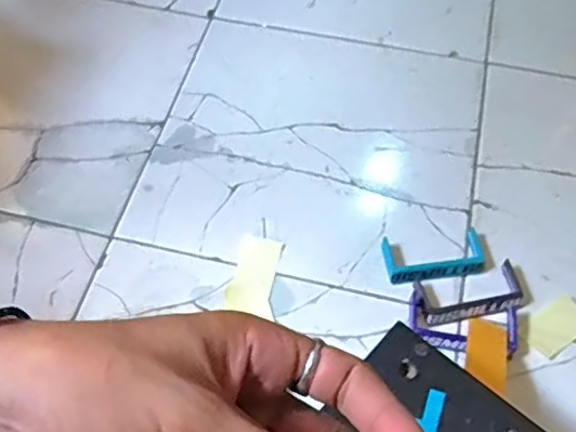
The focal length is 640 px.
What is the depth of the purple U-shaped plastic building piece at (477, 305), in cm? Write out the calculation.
Edge pixels: (420, 308), (519, 281)
Physical size ~ 11.0 cm
Apparent size = sqrt((519 - 420)**2 + (308 - 281)**2) = 103 px
Distance = focal length * physical size / apparent size = 640 * 11.0 / 103 = 68.3 cm
